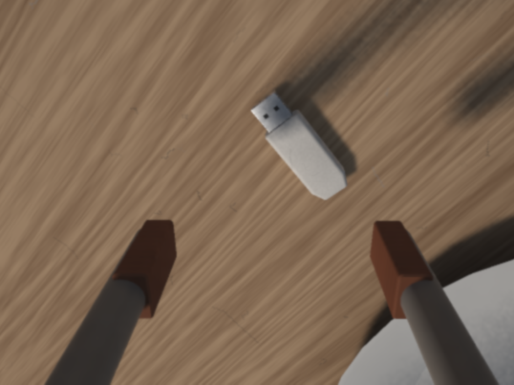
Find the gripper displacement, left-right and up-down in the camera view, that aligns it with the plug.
Move 11 millimetres right and 14 millimetres up.

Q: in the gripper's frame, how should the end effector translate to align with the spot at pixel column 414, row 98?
That's 57 millimetres right and 33 millimetres up.

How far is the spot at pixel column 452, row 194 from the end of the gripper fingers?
Roughly 94 millimetres.

